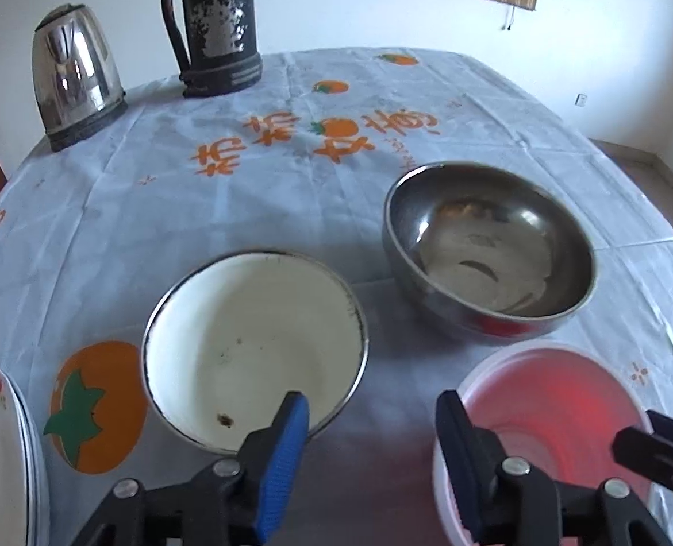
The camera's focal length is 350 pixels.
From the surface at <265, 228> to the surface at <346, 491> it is 7.6 in.
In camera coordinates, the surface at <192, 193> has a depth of 11.8 in.
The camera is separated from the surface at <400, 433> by 6.5 in.
